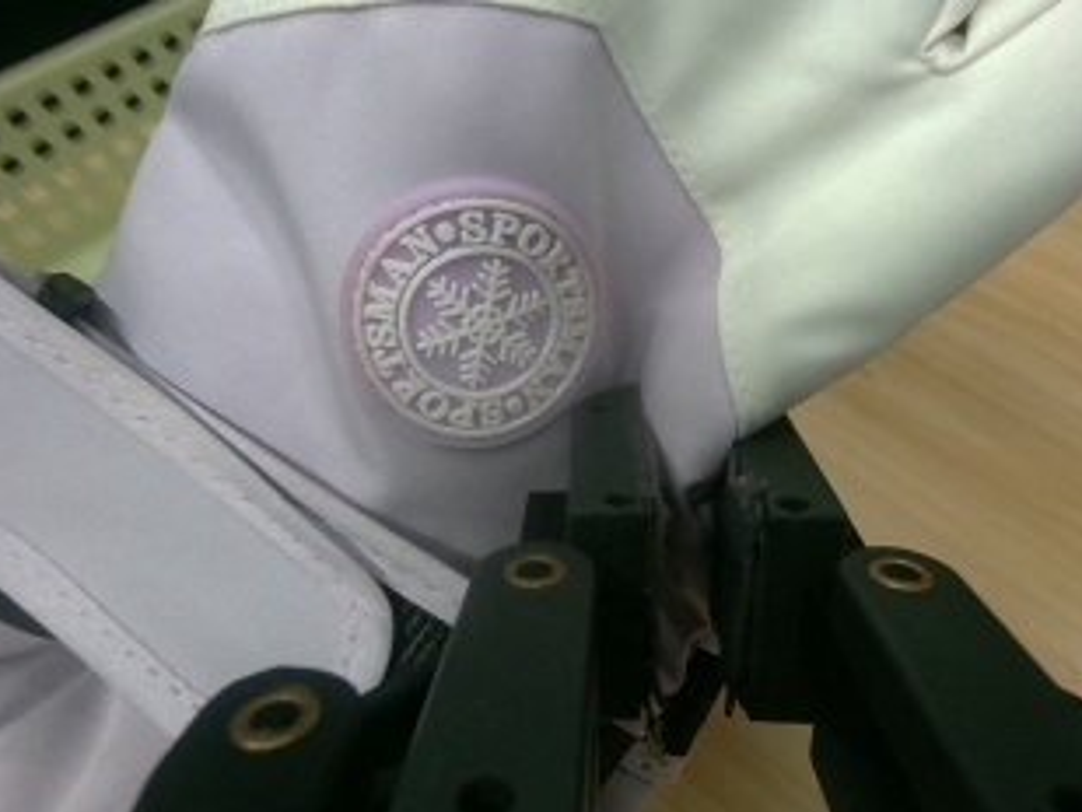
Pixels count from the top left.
To grasp the round snowflake badge, the gripper must open about 3.1cm.
